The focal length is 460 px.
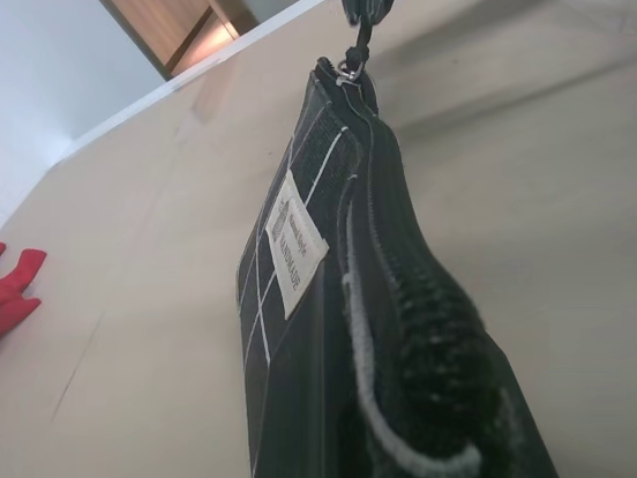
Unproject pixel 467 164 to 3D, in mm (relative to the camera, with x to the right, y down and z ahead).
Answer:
(78, -40, 236)

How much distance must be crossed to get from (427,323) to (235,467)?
15.9cm

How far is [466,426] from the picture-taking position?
61mm

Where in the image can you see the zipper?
(364, 249)

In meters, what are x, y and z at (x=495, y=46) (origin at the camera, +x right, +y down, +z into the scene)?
(0.120, -0.130, 0.301)

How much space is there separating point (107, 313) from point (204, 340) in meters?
0.131

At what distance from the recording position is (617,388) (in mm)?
132

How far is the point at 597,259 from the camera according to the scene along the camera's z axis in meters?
0.162

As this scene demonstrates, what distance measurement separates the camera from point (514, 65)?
0.274 m

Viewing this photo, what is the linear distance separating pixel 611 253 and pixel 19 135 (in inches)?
39.54

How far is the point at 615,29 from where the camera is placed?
0.245 metres

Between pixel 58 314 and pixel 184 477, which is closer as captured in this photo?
pixel 184 477

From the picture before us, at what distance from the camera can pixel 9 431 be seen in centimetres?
31.5

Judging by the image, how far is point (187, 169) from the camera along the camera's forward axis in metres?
0.469

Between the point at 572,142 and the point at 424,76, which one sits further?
the point at 424,76

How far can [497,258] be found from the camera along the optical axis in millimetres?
186

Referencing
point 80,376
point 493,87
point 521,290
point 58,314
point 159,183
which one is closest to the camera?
point 521,290

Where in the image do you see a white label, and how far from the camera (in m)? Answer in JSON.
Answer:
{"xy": [297, 243], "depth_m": 0.123}

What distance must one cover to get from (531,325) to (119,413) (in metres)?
0.226
